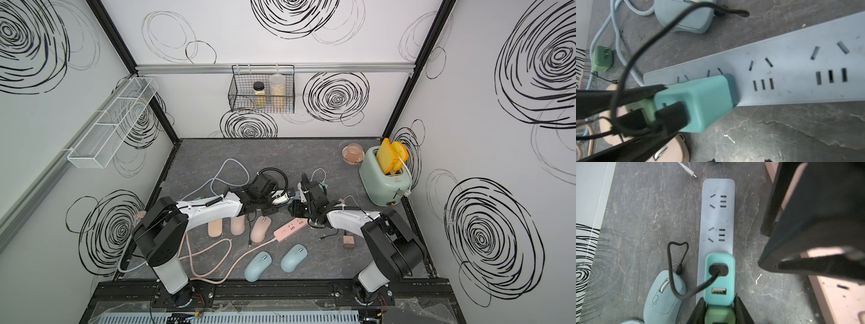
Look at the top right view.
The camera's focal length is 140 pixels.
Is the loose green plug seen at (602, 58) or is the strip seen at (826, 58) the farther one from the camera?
the loose green plug
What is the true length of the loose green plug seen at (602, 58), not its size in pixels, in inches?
2.2in
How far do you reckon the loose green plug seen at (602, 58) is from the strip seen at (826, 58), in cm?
41.9cm
